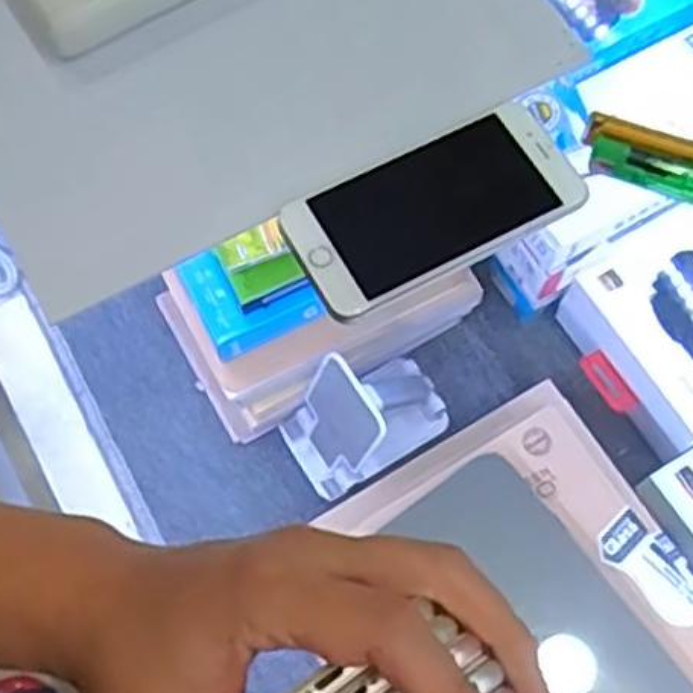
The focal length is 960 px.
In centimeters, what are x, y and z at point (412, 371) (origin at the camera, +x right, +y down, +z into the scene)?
(4.7, 1.8, 67.8)

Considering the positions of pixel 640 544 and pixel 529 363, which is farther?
pixel 529 363

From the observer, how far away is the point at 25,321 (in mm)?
726

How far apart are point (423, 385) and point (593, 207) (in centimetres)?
16.8

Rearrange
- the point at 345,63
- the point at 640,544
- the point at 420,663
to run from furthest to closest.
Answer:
the point at 640,544 > the point at 345,63 > the point at 420,663

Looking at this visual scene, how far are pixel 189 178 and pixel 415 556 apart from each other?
0.798 ft

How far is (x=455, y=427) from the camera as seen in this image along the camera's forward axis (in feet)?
2.244

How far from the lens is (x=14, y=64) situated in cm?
45.6

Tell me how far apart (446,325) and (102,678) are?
481 millimetres

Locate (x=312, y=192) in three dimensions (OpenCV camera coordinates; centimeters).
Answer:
(-1.6, -7.2, 44.2)

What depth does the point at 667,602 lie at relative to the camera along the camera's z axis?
577 mm

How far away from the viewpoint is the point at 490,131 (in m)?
0.456

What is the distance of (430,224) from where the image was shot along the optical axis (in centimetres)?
43.2

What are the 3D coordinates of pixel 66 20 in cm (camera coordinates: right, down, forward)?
(-13.8, -16.1, 46.4)

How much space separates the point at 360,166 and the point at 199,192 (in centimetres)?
7.6

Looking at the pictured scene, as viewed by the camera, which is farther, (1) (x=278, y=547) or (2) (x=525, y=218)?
(2) (x=525, y=218)

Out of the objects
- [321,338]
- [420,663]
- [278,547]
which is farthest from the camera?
[321,338]

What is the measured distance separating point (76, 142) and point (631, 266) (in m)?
0.397

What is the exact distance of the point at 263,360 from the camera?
656 millimetres

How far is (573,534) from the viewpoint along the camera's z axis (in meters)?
0.592

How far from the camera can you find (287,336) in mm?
660

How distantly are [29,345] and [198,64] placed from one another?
13.26 inches

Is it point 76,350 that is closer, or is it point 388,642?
point 388,642
